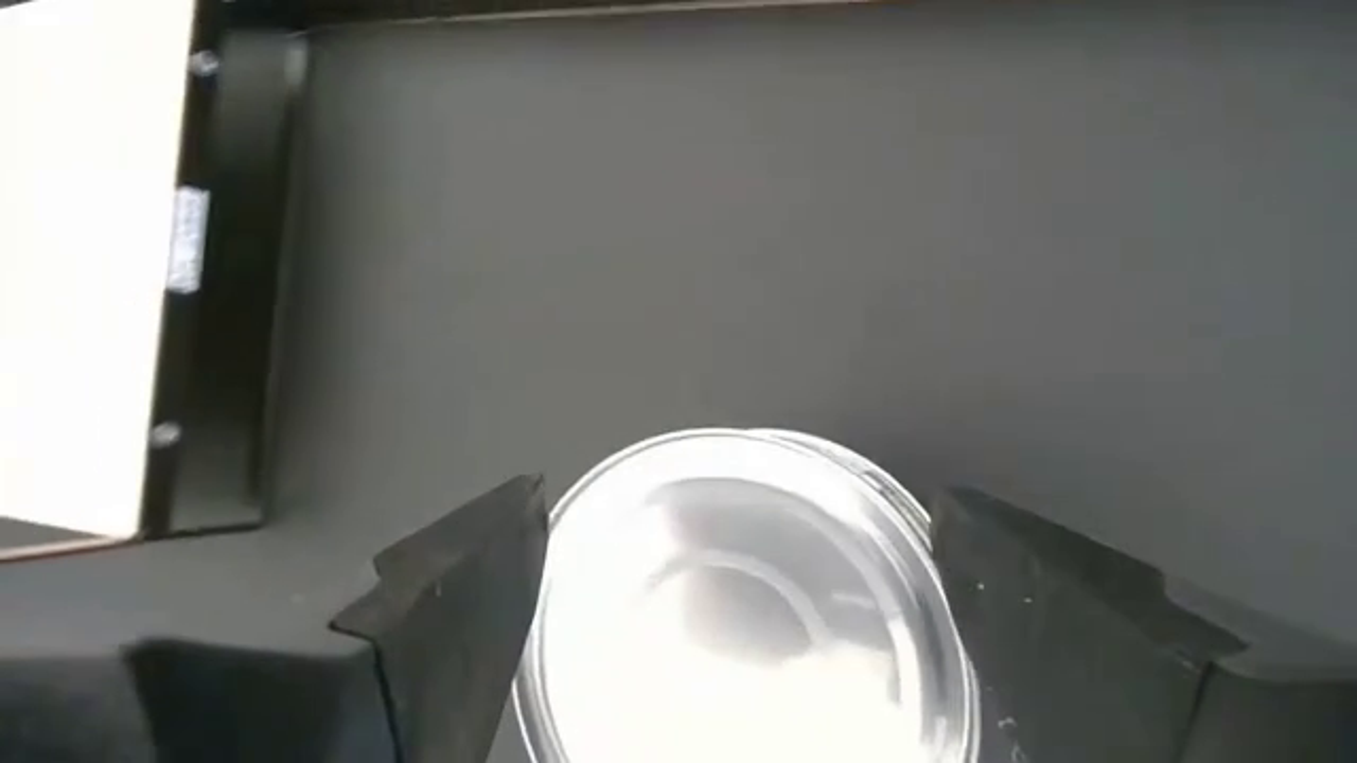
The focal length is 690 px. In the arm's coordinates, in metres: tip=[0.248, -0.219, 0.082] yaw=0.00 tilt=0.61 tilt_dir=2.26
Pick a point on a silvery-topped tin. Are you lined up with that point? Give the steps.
Silvery-topped tin: at (734, 583)
Spot straight below the gripper: (798, 492)
Error right in the image ≈ -0.015 m
Error up in the image ≈ -0.020 m
Image right, in the arm's axes = (cos(yaw), sin(yaw)) = (cos(0.00), sin(0.00)) = (1.000, 0.000)
Image up, in the arm's axes = (-sin(yaw), cos(yaw)) = (0.000, 1.000)
Move = error right × image right + error up × image up = -0.015 × (1.000, 0.000) + (-0.020) × (0.000, 1.000) = (-0.015, -0.020) m
New position = tip + move = (0.248, -0.219) + (-0.015, -0.020) = (0.233, -0.239) m
Length of the move = √((-0.015)² + (-0.020)²) = 0.025 m
Lined up (within 0.02 m)? 0.025 ≥ 0.02, so no
